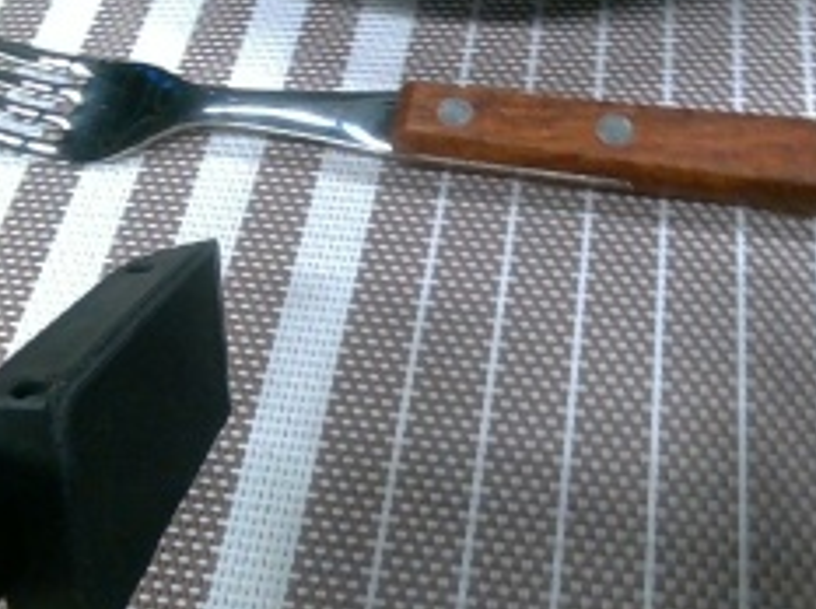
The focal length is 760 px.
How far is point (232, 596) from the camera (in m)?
0.109
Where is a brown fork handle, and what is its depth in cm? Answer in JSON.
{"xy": [800, 166], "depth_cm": 12.1}
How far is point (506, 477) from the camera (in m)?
0.113
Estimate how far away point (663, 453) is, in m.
0.113
